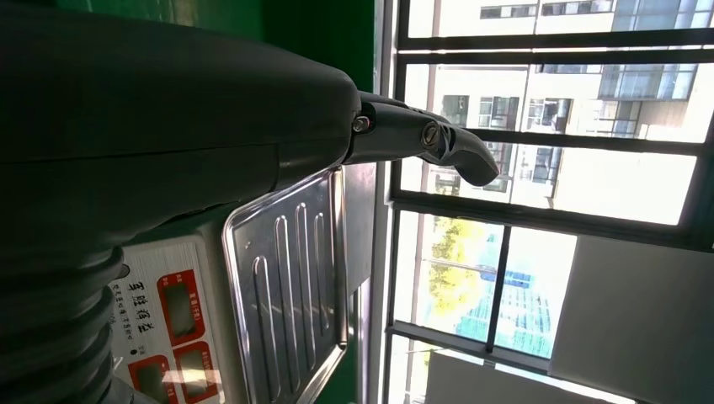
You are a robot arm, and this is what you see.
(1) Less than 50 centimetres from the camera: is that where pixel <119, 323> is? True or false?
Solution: true
